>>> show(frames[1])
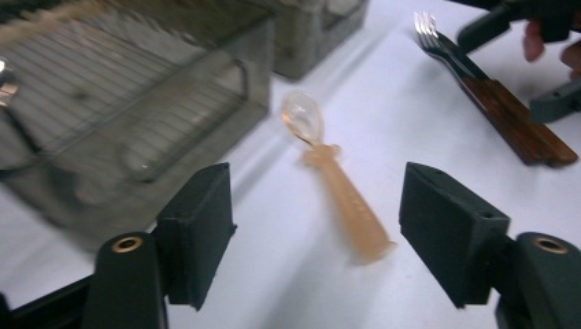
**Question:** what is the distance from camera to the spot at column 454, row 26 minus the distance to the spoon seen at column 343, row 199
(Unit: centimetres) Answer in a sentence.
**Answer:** The spot at column 454, row 26 is 17.1 cm farther back.

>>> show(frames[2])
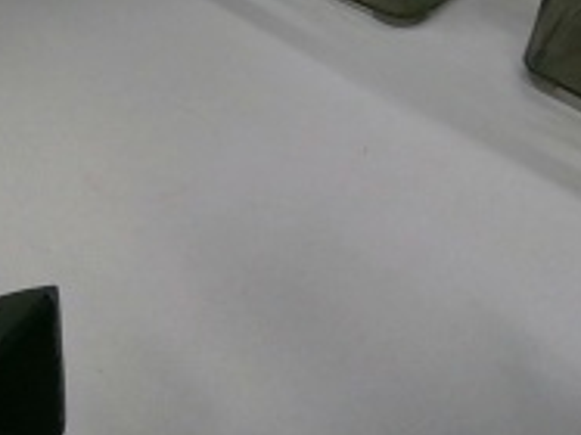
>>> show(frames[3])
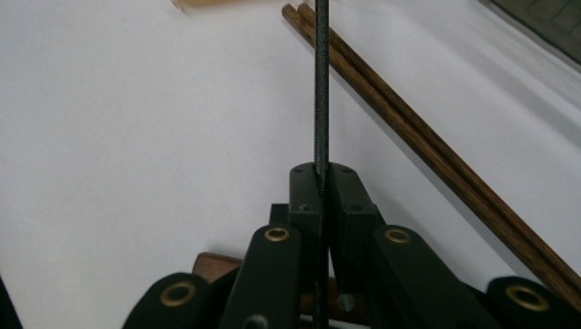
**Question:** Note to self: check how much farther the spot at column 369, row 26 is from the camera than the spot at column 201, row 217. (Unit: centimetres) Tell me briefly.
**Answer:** Approximately 2.1 cm.

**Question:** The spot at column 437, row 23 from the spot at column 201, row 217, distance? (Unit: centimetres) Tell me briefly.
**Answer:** About 15.0 cm.

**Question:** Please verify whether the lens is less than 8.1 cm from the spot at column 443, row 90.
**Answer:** No

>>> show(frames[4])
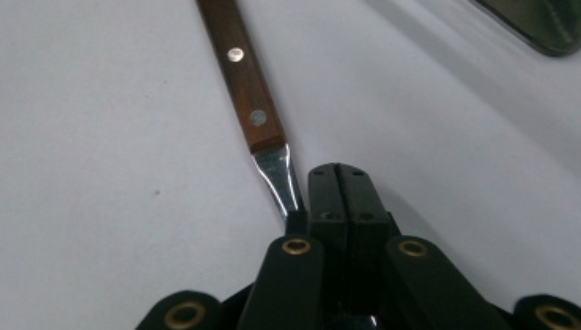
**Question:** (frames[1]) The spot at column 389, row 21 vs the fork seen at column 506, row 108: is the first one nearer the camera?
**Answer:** No

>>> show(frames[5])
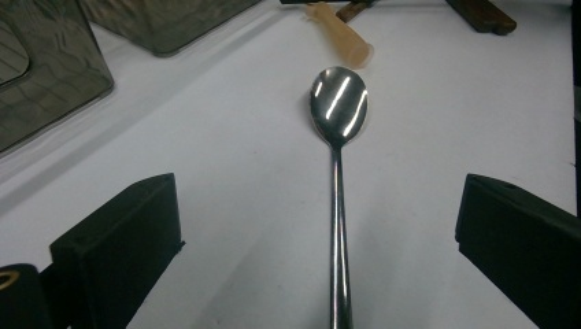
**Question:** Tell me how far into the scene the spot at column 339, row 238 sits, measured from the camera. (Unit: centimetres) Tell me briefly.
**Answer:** Estimated at 13.9 cm.

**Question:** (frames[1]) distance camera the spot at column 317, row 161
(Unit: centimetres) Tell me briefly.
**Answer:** Roughly 19.3 cm from the viewpoint.

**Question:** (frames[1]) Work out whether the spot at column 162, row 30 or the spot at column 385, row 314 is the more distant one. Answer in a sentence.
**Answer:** The spot at column 162, row 30, it's more distant.

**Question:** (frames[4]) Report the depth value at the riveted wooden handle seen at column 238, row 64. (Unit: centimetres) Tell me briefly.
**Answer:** Estimated at 12.7 cm.

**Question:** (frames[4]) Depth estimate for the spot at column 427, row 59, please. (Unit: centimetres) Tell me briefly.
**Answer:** Maybe 12.8 cm.

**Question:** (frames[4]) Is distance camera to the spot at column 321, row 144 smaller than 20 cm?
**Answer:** Yes

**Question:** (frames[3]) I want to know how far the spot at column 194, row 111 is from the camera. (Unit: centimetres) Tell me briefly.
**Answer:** Maybe 15.0 cm.

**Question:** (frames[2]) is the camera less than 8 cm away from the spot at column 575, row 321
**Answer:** No

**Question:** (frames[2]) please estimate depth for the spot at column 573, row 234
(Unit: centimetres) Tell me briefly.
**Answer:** Depth: 17.0 cm.

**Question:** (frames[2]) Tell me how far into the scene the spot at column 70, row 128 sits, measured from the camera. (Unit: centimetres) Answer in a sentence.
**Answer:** I'd say 19.7 cm.

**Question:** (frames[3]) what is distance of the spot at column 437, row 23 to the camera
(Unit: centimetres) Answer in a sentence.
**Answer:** Its depth is about 15.1 cm.

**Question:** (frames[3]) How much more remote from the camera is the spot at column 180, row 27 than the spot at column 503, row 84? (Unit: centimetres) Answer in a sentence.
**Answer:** My estimate is 3.1 cm.

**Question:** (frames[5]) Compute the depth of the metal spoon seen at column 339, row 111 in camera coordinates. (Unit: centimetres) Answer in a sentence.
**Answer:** It's about 17.8 cm away.

